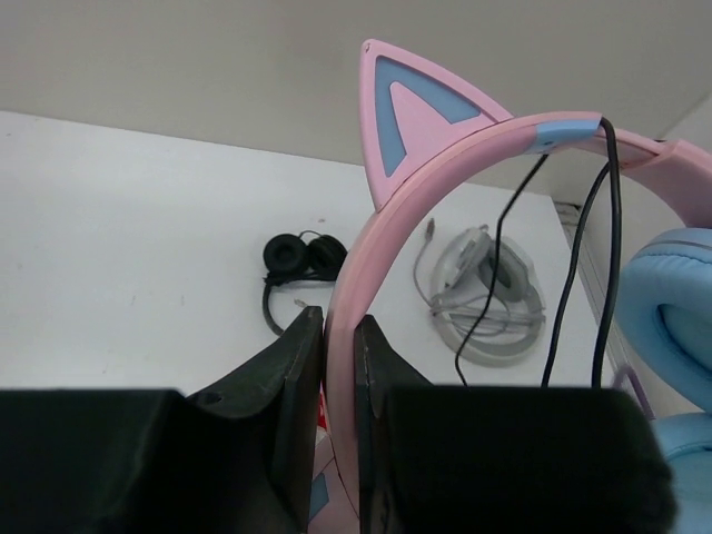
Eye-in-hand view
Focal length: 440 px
Prompt: For the log: distance between the surface at (532,239) and the cat ear @ (412,111)? I need it in m. Round it.
Response: Roughly 0.82 m

Prompt: For the log: distance between the surface at (152,134) and the surface at (391,152)? I need it in m. Round it.
Response: Roughly 0.75 m

Prompt: For the log: distance between the surface at (624,89) and the surface at (450,23)? I need it in m. Round it.
Response: Roughly 0.34 m

